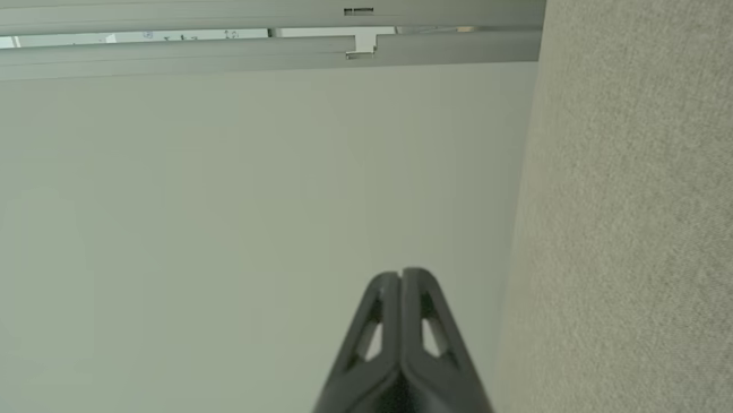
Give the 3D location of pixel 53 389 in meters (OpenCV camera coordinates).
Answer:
(-0.512, 0.301, 0.910)

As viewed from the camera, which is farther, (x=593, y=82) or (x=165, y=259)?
(x=165, y=259)

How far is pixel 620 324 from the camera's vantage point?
26.2cm

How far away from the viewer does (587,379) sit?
0.301 m

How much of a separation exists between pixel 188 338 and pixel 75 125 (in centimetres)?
36.2

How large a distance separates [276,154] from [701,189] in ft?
2.007

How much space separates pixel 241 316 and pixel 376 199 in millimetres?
284

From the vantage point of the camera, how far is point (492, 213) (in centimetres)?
81.9

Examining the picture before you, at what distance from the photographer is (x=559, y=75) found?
0.350m

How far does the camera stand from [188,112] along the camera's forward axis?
2.375 ft

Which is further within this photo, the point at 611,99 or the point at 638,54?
the point at 611,99

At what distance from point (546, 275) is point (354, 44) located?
431 mm

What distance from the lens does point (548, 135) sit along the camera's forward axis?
371mm

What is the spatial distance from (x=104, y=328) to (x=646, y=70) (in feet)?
2.799

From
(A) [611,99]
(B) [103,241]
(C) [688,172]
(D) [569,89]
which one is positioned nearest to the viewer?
(C) [688,172]

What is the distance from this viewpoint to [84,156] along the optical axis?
0.741 metres

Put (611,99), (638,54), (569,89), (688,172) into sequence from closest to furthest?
(688,172) < (638,54) < (611,99) < (569,89)

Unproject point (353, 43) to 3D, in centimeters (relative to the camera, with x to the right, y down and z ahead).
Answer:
(-1.5, -19.8, 70.1)

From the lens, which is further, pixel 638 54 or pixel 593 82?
pixel 593 82

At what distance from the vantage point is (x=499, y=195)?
80.5cm

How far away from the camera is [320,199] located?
31.23 inches

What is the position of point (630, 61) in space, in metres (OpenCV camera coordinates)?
(0.119, -0.065, 0.253)

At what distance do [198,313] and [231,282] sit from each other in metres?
0.079
